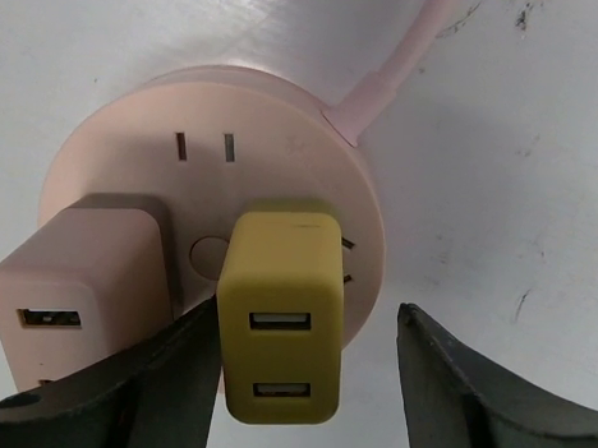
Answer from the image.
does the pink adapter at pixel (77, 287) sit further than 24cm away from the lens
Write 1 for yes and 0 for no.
0
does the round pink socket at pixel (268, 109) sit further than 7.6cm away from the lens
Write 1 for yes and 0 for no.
1
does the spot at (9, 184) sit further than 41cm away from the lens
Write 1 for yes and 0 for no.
0
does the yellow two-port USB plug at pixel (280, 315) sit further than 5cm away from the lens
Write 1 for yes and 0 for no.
1
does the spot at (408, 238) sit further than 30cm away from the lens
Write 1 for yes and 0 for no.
0
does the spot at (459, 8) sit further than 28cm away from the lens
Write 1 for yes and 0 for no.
0
